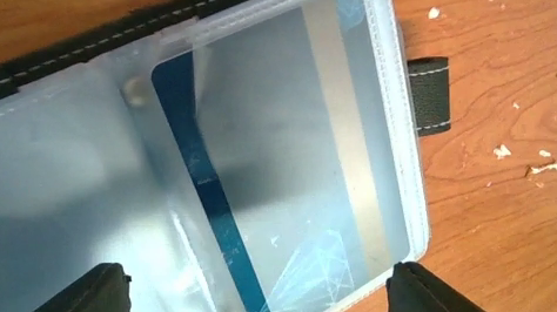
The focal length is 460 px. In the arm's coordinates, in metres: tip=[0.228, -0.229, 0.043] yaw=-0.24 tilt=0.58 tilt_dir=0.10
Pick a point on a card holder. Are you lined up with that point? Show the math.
Card holder: pixel (215, 144)
Where the gripper would land: (214, 250)
Offset right in the image ≈ 0.000 m
Offset up in the image ≈ 0.028 m
Image right, in the arm's axes = (cos(yaw), sin(yaw)) = (cos(-0.24), sin(-0.24)) = (0.971, -0.238)
Image up, in the arm's axes = (-sin(yaw), cos(yaw)) = (0.238, 0.971)
Move = offset right × image right + offset up × image up = 0.000 × (0.971, -0.238) + 0.028 × (0.238, 0.971) = (0.007, 0.027) m
Target = tip + move = (0.228, -0.229) + (0.007, 0.027) = (0.235, -0.202) m
Length of the move = √(0.007² + 0.027²) = 0.028 m
Lined up (within 0.02 m)? 0.028 ≥ 0.02, so no
